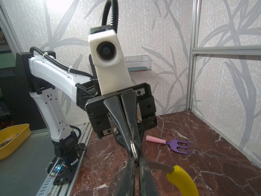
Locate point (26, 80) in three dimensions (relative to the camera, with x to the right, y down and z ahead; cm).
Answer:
(-30.5, -4.9, 34.0)

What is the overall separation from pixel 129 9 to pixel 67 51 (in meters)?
0.42

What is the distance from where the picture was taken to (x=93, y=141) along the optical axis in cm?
64.4

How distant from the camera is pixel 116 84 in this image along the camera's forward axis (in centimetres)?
17.2

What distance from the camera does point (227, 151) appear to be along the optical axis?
0.46 meters

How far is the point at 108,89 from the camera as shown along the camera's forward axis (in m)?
0.17

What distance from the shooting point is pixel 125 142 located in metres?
0.10

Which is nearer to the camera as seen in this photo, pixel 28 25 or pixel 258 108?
pixel 258 108

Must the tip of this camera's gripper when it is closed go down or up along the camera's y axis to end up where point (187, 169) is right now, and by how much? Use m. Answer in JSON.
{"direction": "down", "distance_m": 0.214}

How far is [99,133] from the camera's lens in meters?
0.18

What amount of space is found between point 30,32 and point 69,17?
22.4cm

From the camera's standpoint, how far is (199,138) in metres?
0.55

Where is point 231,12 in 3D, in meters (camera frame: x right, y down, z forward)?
(0.437, -0.348, 0.459)

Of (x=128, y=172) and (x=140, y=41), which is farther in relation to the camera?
(x=140, y=41)

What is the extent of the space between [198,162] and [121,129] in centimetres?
49.3

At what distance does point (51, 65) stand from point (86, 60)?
399 mm

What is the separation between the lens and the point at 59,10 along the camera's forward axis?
0.60 meters

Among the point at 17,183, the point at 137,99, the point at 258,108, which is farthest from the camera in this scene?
the point at 17,183

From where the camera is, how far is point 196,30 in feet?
2.17

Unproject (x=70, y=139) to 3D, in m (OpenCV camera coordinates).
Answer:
(-0.255, 0.167, 0.478)

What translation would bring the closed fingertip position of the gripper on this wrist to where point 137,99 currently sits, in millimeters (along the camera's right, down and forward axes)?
(5, -49, 50)

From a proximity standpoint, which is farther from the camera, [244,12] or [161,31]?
[161,31]

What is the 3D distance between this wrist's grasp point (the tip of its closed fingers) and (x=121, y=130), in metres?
0.03

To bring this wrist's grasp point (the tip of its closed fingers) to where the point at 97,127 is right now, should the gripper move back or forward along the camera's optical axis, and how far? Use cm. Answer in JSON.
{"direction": "forward", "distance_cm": 8.1}

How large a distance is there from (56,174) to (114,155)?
0.25 meters

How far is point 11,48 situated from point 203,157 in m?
1.09

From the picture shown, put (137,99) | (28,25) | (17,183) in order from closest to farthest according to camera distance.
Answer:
1. (137,99)
2. (17,183)
3. (28,25)
